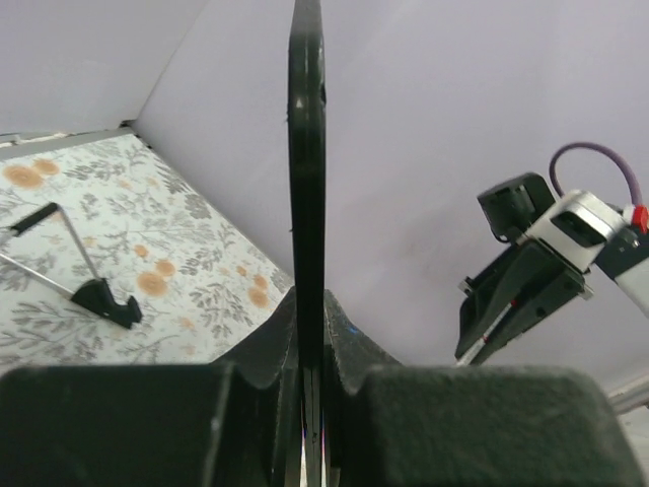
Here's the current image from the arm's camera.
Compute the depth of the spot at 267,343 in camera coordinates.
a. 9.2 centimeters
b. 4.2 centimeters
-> a. 9.2 centimeters
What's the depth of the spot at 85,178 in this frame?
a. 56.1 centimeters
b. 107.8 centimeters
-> a. 56.1 centimeters
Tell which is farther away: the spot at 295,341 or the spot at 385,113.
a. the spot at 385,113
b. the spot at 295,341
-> a. the spot at 385,113
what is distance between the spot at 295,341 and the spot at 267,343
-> 0.9 centimeters.
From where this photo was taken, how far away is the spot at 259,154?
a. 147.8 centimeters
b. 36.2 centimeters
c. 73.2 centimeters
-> c. 73.2 centimeters
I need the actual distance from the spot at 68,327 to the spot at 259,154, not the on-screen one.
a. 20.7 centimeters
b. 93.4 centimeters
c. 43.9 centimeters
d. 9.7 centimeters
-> c. 43.9 centimeters
